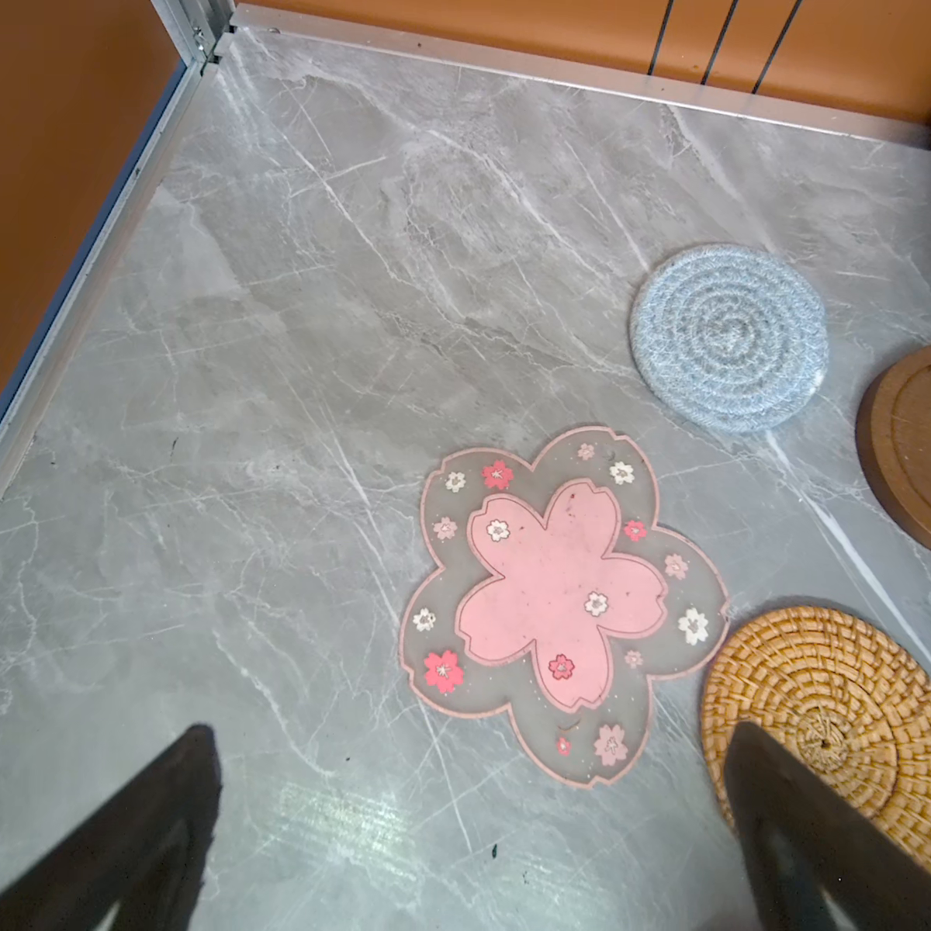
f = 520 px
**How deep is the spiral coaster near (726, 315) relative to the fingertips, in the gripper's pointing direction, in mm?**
225 millimetres

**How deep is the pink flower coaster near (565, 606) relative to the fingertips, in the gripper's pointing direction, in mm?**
130 millimetres

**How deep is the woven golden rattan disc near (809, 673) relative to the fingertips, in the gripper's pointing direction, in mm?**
105 millimetres

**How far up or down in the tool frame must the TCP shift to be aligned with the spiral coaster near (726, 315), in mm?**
25 millimetres up

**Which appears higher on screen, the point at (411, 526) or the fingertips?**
the point at (411, 526)

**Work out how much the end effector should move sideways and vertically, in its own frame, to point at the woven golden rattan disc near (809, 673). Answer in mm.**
153 millimetres to the right; 98 millimetres down

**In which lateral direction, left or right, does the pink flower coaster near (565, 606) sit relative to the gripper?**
right

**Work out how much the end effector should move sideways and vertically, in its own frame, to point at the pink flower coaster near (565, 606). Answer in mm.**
47 millimetres to the right; 83 millimetres down

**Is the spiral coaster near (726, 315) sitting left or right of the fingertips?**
right

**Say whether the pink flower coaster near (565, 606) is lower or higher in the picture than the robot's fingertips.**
higher

